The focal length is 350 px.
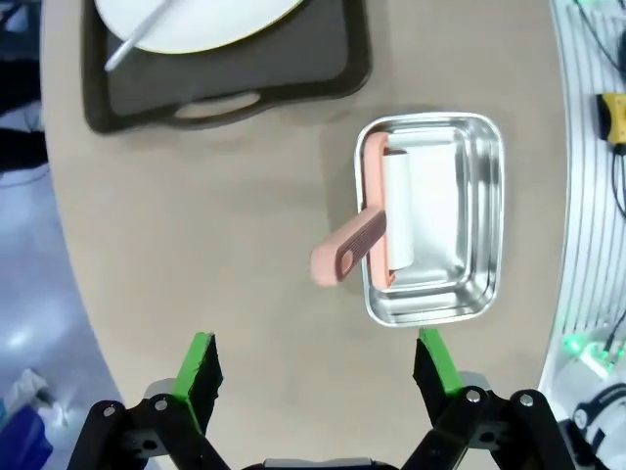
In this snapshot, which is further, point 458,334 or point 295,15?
point 458,334

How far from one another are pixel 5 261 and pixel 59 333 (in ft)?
1.523

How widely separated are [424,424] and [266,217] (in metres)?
0.342

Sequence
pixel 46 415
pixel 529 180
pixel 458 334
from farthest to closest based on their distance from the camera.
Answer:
pixel 46 415, pixel 458 334, pixel 529 180

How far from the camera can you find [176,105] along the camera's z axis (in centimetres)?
31.7

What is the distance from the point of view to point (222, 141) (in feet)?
1.080

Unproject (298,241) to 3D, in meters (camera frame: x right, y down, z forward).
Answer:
(-0.013, 0.001, 0.354)

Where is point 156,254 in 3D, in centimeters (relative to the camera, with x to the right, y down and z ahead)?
(-17.2, 1.5, 36.6)

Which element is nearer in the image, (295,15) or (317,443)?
(295,15)

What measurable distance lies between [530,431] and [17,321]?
2.138 meters

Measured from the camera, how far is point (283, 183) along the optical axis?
338mm

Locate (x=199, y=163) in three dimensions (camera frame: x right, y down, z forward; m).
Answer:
(-0.112, -0.077, 0.336)

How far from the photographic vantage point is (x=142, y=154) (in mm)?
335

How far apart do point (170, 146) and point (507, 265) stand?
1.243ft

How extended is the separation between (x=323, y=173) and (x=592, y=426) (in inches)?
24.39

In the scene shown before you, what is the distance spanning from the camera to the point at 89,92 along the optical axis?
0.946 feet

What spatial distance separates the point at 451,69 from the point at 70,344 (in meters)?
1.838

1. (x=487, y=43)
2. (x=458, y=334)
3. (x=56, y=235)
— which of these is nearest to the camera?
(x=487, y=43)

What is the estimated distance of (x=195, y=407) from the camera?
10.4 centimetres

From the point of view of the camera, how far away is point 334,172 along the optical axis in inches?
13.11

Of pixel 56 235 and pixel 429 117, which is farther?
pixel 56 235

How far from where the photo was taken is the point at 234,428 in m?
0.436

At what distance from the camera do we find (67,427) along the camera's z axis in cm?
159.8
